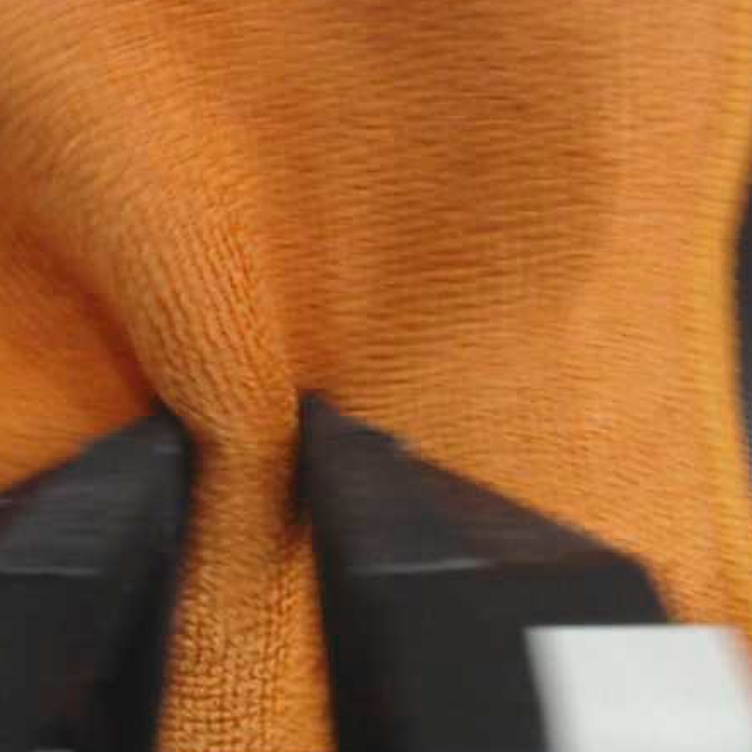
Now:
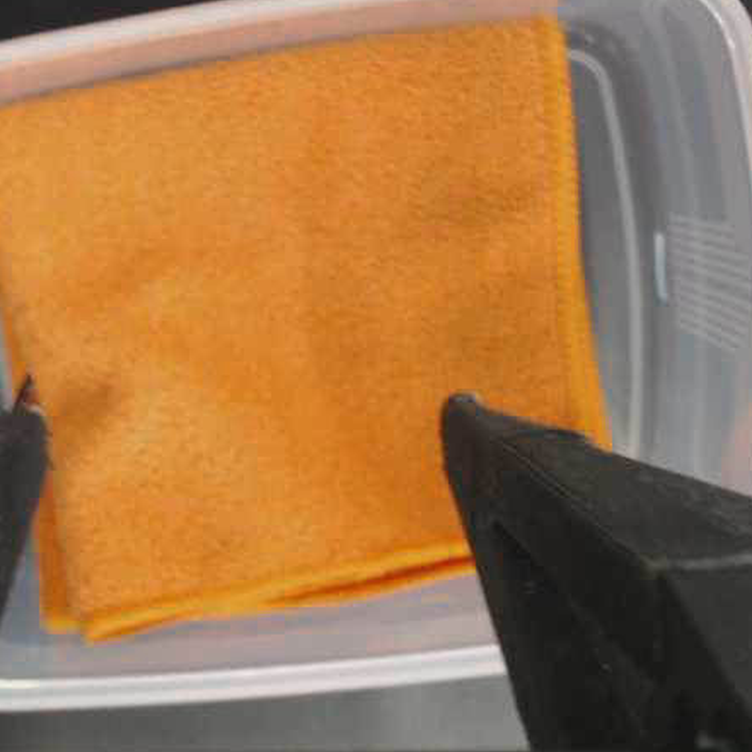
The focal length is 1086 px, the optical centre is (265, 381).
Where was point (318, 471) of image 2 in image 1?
out of view
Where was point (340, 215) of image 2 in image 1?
out of view
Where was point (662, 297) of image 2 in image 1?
out of view
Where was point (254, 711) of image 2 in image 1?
out of view
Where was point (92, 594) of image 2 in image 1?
out of view
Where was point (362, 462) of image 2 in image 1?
out of view
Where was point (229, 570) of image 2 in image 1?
out of view
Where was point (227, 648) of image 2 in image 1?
out of view
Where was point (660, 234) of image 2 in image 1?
out of view
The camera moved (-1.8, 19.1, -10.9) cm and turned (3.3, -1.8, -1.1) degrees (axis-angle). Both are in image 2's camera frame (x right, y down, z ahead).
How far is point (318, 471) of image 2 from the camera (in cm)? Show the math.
In image 1: out of view, so can't triangulate
Depth ≈ 27.0 cm
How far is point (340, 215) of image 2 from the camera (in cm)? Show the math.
In image 1: out of view, so can't triangulate
Depth ≈ 26.6 cm
